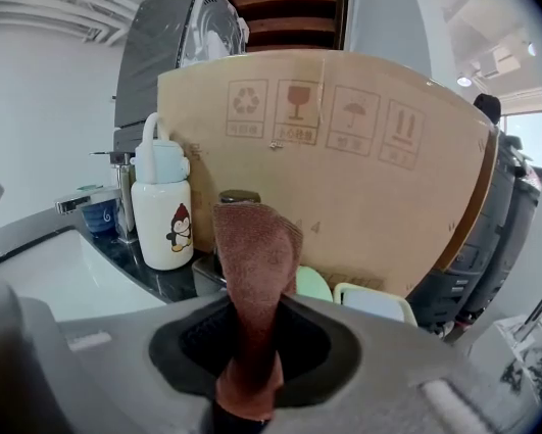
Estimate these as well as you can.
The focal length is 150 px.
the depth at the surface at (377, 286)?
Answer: 23.1 centimetres
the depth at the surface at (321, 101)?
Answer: 14.0 centimetres
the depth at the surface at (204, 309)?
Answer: 6.8 centimetres
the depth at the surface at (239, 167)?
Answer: 19.4 centimetres
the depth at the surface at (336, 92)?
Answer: 13.1 centimetres
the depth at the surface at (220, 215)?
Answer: 9.8 centimetres
